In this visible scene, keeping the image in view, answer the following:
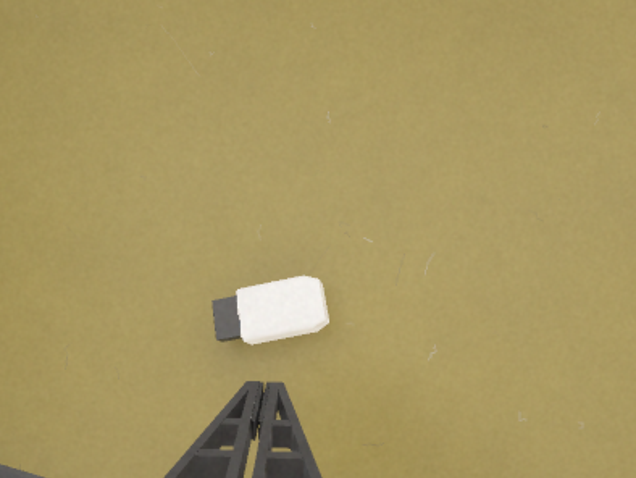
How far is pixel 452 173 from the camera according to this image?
0.260 m

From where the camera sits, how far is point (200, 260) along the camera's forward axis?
0.876 feet

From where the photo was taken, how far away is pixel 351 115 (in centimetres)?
27.7

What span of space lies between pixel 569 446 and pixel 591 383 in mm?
27

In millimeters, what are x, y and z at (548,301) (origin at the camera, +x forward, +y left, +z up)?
(237, -101, -27)

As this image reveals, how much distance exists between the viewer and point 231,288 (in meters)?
0.261

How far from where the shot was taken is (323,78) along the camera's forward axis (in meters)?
0.285

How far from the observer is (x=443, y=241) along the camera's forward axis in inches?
9.90

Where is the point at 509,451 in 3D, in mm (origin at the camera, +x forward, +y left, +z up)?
(223, -79, -87)

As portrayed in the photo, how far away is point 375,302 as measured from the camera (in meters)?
0.248

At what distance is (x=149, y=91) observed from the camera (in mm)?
299
